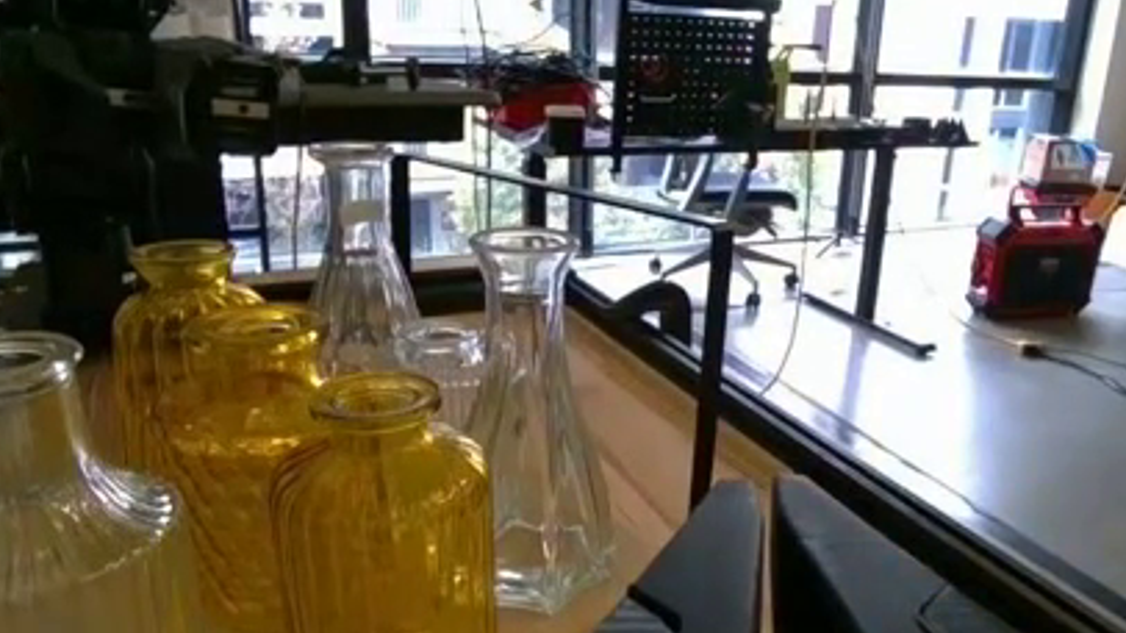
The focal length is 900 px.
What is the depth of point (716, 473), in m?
0.517
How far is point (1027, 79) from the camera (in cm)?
465.9
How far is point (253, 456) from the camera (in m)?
0.271
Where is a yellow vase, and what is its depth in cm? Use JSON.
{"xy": [181, 265], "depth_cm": 32.4}
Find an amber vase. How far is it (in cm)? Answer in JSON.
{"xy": [237, 420], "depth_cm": 27.2}
